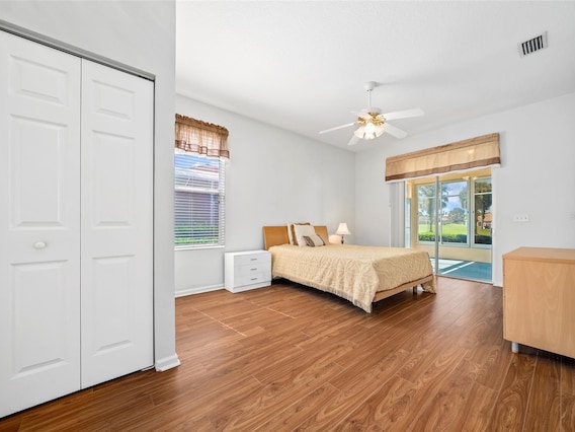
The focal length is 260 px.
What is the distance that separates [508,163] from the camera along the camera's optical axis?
415 centimetres

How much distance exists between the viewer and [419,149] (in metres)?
5.23

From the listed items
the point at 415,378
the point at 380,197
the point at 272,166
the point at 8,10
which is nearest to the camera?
the point at 8,10

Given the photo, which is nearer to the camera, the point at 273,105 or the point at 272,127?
the point at 273,105

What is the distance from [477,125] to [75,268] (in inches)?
220

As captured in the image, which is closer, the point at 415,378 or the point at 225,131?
the point at 415,378

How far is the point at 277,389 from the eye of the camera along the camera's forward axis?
63.3 inches

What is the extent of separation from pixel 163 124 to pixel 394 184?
509 cm

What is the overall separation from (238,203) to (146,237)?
2.58 metres

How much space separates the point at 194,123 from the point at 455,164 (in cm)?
436

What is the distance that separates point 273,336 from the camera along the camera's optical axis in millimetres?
2361

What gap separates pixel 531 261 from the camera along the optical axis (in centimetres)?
200

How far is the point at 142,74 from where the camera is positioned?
175 cm

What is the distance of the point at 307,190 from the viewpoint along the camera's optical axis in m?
5.41

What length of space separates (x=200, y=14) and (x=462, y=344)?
3490mm

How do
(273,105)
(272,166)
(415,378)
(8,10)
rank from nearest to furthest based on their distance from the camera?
1. (8,10)
2. (415,378)
3. (273,105)
4. (272,166)

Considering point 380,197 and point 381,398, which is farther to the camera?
point 380,197

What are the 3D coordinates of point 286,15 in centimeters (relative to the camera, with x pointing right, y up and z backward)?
(-1, 166, -219)

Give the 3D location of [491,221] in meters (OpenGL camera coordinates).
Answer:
(3.42, -0.09, -4.52)

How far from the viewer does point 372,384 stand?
5.49 feet

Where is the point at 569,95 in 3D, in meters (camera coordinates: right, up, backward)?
(3.78, 1.61, -3.63)

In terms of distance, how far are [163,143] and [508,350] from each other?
9.97 ft

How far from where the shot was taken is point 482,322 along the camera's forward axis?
2692 millimetres
